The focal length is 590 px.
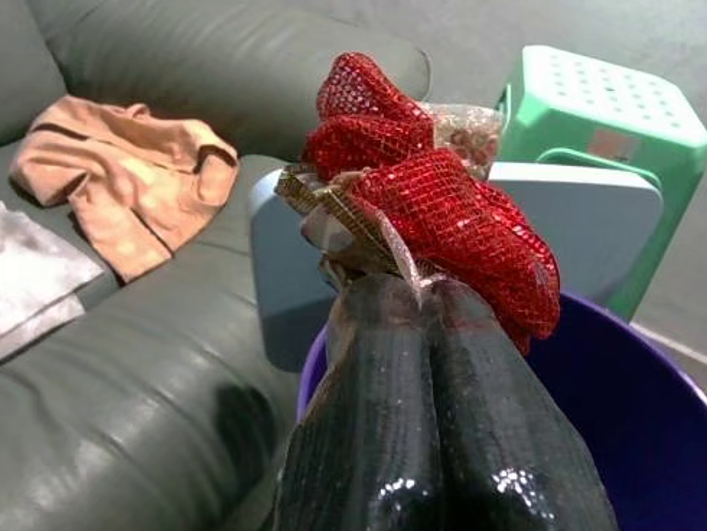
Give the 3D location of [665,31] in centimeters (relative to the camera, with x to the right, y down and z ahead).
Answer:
(51.3, -38.5, 93.7)

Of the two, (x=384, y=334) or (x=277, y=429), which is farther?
(x=277, y=429)

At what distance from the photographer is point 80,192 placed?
0.66m

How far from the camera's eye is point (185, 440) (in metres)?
0.48

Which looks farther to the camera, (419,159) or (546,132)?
(546,132)

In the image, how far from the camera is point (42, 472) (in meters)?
0.42

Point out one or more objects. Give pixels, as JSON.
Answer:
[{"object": "red net bag", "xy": [430, 199]}]

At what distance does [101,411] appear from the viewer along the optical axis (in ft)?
1.52

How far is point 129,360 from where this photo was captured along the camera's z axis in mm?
506

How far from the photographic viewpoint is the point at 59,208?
66.4 cm

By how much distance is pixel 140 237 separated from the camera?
650 mm

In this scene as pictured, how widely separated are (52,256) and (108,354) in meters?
0.16

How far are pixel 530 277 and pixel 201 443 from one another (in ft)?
1.44

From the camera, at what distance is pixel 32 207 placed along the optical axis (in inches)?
26.05

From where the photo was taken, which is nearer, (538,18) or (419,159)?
(419,159)

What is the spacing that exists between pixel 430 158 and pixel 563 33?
1034 millimetres

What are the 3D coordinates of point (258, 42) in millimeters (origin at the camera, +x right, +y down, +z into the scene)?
(-128, -304, 796)

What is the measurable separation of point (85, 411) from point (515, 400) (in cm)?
46.6
